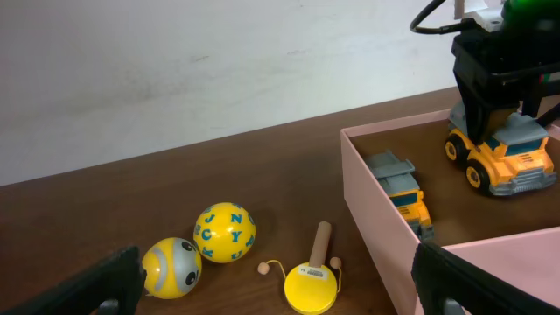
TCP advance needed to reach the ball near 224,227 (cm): 15.1
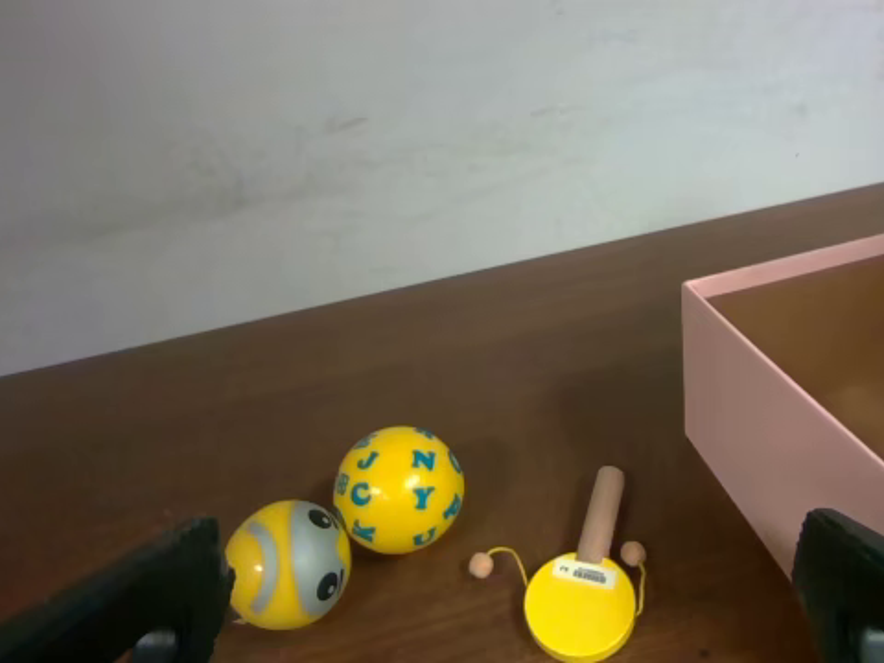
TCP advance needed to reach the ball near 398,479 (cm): 15.2
